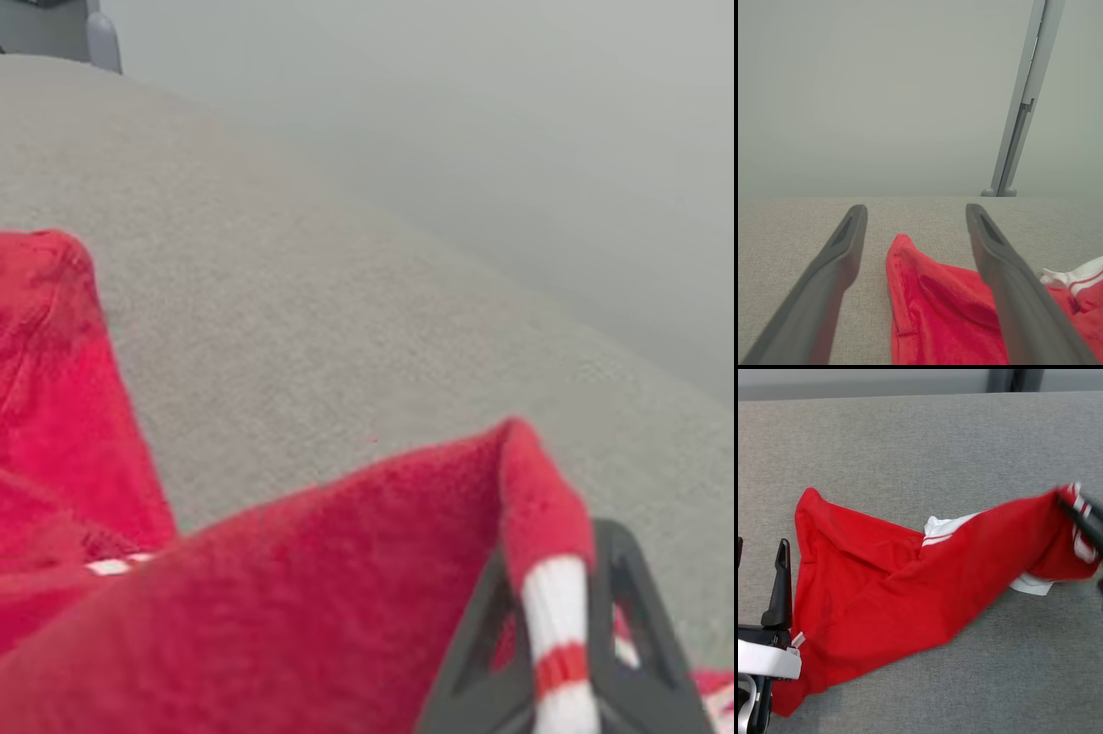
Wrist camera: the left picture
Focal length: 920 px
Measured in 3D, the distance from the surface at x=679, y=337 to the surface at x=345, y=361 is 40.4 centimeters.
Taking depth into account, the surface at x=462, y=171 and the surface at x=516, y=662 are 75.7 centimeters apart.
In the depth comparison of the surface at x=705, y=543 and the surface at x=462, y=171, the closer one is the surface at x=705, y=543.
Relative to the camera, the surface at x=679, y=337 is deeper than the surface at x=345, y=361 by 31.5 centimeters.
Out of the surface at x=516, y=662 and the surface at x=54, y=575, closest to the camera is the surface at x=516, y=662.
